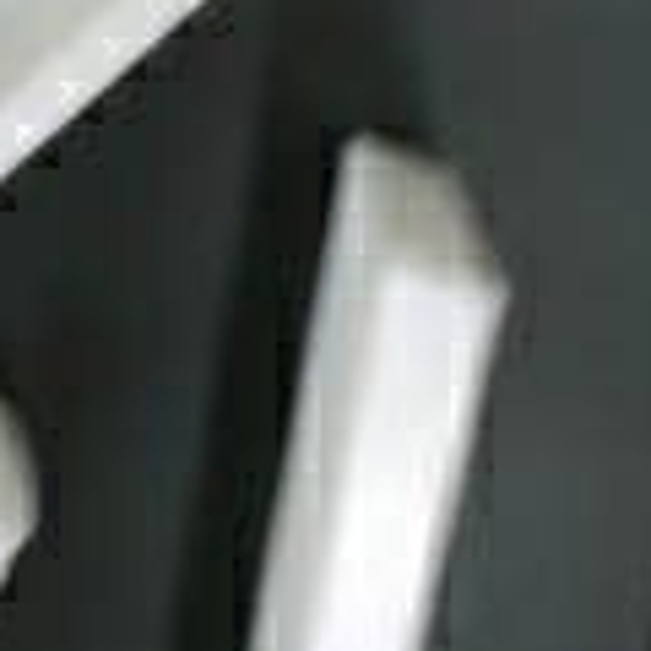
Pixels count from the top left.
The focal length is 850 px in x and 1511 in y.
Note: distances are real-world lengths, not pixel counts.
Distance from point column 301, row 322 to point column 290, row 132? 25 millimeters
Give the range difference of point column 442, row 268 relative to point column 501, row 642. -57 millimeters
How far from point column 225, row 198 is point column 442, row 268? 44 millimeters
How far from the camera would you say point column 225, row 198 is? 170 millimeters
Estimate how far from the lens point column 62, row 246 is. 167 millimeters
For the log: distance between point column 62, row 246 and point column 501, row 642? 116 millimeters
